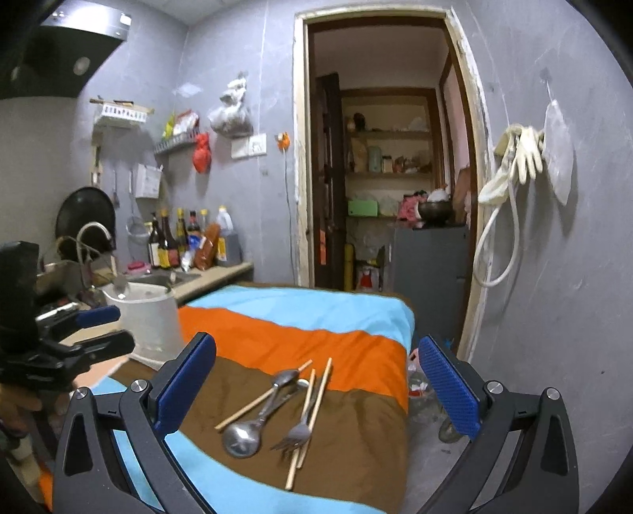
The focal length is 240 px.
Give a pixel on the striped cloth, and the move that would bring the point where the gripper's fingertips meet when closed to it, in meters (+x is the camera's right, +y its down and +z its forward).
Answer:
(356, 356), offset (0.067, 0.114, 0.244)

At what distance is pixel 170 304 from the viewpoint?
303mm

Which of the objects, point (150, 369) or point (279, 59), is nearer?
point (150, 369)

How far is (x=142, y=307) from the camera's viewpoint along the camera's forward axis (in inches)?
10.90

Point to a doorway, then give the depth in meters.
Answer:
(388,178), 2.020 meters

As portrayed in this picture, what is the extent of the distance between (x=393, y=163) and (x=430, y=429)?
2.009 m

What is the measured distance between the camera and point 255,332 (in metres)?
0.456

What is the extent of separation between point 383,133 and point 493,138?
56.62 inches

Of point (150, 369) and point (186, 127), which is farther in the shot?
point (186, 127)

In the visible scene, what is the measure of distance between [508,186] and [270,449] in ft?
2.793

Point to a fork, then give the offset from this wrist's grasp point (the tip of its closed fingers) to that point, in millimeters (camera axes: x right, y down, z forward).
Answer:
(295, 433), offset (-21, 145, 85)

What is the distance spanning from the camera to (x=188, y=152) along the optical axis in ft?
3.352

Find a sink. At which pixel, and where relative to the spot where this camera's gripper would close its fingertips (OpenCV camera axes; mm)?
[157,278], offset (-657, 25, 739)

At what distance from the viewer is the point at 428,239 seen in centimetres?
113.8

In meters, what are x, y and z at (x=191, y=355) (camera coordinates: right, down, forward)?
(-0.050, 0.037, 0.085)

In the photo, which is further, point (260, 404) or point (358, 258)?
point (358, 258)

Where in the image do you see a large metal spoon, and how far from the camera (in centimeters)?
[240, 437], 20.1 centimeters

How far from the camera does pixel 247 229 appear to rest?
1016 millimetres

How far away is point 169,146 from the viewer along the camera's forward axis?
92.8cm

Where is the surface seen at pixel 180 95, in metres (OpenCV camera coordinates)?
(-0.754, -0.948, 0.968)

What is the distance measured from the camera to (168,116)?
0.987 meters

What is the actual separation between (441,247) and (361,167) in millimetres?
1208
